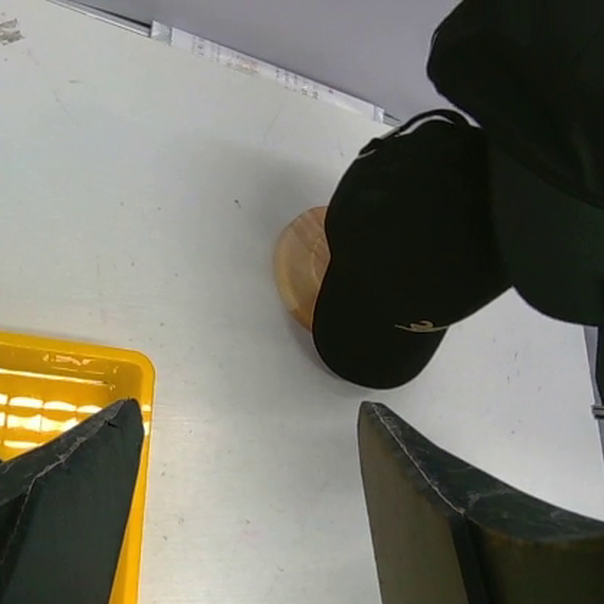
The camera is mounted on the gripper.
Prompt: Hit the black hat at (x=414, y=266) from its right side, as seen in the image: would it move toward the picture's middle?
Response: Yes

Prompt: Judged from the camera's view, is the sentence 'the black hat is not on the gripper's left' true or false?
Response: True

